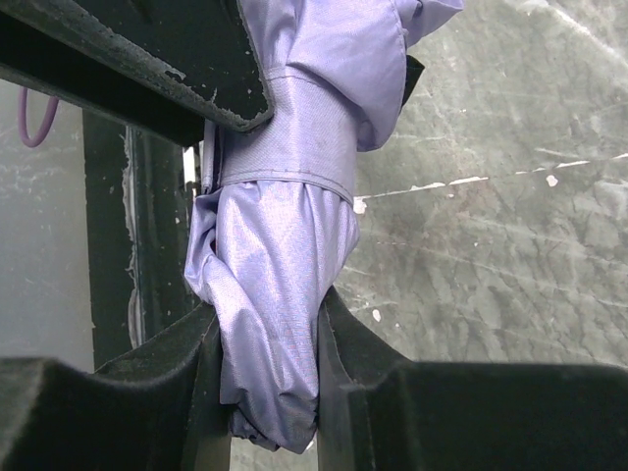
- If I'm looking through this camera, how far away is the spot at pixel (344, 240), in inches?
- Looking through the camera, the spot at pixel (344, 240) is about 4.6in away.
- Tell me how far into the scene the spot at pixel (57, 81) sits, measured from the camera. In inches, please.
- In camera coordinates, the spot at pixel (57, 81) has a depth of 4.1in.
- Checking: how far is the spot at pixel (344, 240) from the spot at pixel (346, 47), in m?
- The segment joining the spot at pixel (344, 240) and the spot at pixel (346, 47) has a length of 0.051m.
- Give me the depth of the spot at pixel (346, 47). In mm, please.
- From the lens, the spot at pixel (346, 47) is about 110mm away.
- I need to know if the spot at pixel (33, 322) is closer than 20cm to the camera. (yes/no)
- no
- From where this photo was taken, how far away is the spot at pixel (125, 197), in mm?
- In this image, the depth of the spot at pixel (125, 197) is roughly 371mm.
